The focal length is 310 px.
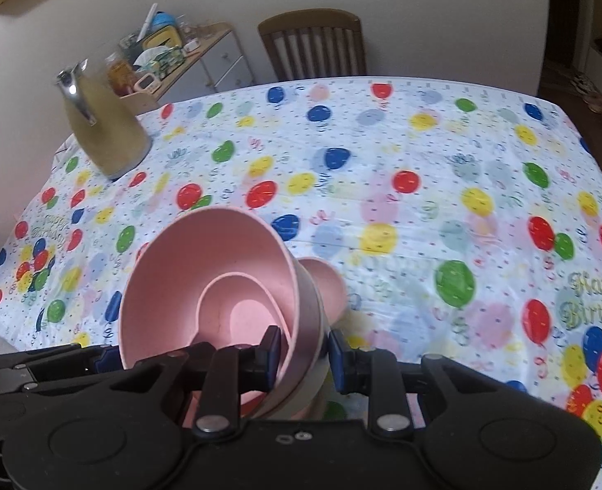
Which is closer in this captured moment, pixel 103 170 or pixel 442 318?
pixel 442 318

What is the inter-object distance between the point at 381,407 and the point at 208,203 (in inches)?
16.63

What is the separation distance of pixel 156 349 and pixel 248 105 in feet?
1.799

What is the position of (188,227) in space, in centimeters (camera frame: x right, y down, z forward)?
(-6.0, -1.0, 15.6)

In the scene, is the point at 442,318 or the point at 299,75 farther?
the point at 299,75

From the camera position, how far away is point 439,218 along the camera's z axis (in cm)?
33.3

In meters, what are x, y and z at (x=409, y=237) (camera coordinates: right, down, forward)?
(0.122, -0.010, 0.330)

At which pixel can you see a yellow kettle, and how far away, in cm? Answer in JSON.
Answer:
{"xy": [105, 127], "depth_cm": 49.3}

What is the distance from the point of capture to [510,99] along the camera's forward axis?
0.430 metres

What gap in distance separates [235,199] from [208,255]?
0.907 feet

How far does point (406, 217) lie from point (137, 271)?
29.3 cm

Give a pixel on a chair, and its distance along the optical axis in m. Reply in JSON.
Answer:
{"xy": [313, 45], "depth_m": 1.042}

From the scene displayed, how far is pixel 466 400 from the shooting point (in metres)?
0.058

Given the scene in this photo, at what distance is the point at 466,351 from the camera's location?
248 millimetres

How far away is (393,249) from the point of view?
328 mm

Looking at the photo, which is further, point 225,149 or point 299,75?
point 299,75

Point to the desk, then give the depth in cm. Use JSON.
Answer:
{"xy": [434, 197], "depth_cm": 35.2}

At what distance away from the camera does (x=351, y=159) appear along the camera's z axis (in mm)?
419

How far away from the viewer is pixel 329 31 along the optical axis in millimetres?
952

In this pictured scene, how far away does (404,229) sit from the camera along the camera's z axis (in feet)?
1.106
